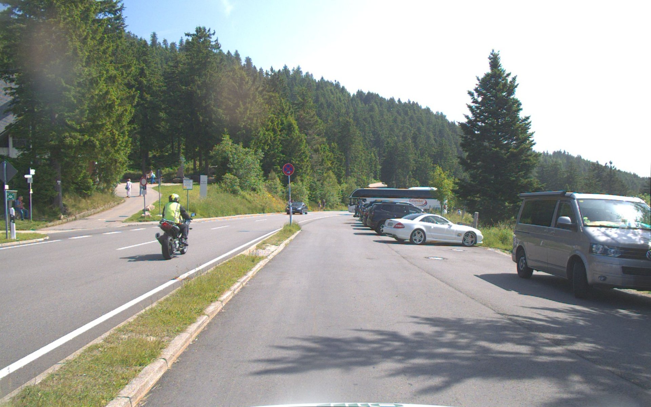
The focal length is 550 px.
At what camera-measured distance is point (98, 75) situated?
39.3 metres

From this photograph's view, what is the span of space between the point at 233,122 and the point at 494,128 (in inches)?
1898

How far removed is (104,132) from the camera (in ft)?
120

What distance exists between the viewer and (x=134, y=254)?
15.3 metres

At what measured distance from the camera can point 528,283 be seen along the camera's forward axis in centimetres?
1202

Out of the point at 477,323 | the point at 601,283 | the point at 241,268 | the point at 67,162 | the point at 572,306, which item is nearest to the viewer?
the point at 477,323

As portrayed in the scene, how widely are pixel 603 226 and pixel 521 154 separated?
26372 mm

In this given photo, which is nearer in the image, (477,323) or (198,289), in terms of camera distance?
(477,323)

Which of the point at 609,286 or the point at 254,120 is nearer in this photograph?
the point at 609,286

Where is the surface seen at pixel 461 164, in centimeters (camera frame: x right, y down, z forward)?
(913, -236, 3824)

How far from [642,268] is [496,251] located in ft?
39.0

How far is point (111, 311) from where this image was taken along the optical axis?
24.6ft

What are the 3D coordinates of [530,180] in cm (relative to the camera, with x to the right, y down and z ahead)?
(1286, -122, 3535)

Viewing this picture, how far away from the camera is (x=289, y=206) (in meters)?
76.7

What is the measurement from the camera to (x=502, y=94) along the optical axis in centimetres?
3716

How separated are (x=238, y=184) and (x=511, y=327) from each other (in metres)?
59.6

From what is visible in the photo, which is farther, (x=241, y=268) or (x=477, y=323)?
(x=241, y=268)

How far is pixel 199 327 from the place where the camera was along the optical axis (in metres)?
6.38

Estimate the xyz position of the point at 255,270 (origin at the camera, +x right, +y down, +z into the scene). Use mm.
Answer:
(-1633, 1457, 11909)

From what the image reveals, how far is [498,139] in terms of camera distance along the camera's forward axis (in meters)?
36.2

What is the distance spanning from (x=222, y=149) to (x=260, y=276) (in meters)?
58.8

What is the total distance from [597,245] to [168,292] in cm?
757

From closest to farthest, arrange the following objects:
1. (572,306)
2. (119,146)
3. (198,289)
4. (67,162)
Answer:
(198,289) < (572,306) < (119,146) < (67,162)
